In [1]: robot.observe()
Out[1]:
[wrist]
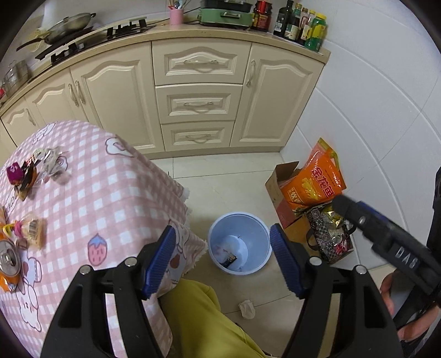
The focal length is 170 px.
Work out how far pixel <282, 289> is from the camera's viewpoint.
28.6 in.
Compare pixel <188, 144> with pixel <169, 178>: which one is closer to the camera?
Pixel <169, 178>.
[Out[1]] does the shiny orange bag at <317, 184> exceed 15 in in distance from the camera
Yes.
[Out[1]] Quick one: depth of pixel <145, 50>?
18.0 in.
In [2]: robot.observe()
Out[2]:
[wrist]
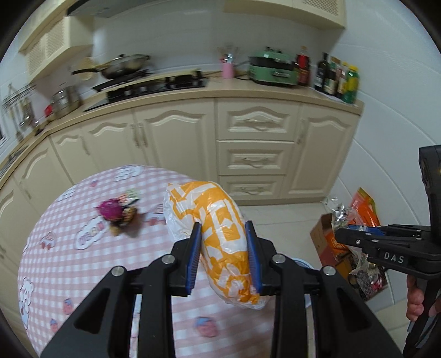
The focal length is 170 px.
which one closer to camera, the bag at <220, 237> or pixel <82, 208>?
The bag at <220, 237>.
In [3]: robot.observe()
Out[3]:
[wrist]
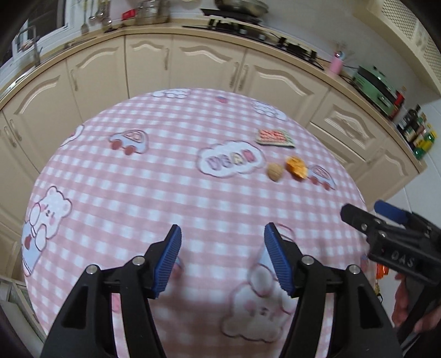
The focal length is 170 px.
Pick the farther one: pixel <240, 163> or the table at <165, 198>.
Pixel <240, 163>.
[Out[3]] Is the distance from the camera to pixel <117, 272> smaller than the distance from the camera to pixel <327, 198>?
Yes.
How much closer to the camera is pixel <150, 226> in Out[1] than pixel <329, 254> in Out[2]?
22.7 in.
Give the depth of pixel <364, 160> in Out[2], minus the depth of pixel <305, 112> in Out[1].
-6.5 in.
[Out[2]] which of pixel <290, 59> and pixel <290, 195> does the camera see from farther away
Pixel <290, 195>.
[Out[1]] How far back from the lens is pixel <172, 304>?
10.9 in.
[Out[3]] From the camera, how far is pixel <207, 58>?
26.2 in.
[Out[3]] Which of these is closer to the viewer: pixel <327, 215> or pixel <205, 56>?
Pixel <327, 215>.
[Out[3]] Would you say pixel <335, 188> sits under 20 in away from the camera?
Yes.
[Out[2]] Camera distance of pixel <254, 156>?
34.8 in.
